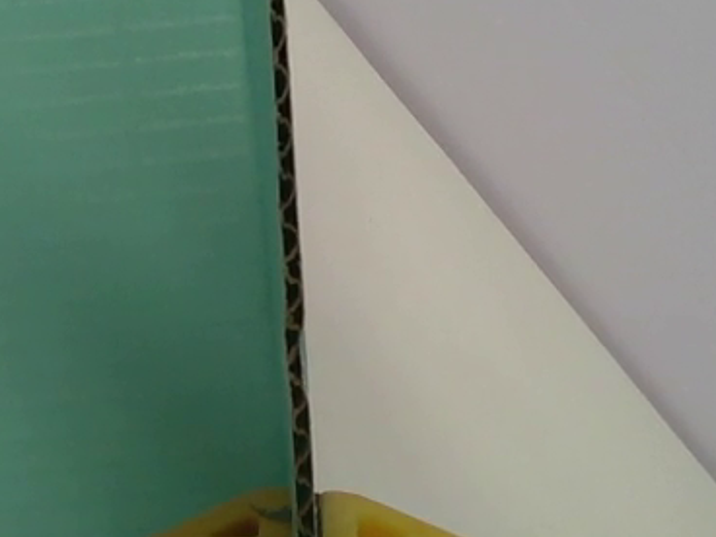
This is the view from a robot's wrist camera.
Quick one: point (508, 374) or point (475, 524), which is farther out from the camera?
point (508, 374)

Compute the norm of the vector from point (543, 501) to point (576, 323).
around 142 millimetres

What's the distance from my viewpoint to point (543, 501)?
around 409 millimetres

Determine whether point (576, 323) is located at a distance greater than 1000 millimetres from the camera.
nope

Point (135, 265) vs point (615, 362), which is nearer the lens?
point (135, 265)

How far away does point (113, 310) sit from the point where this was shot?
around 119 millimetres

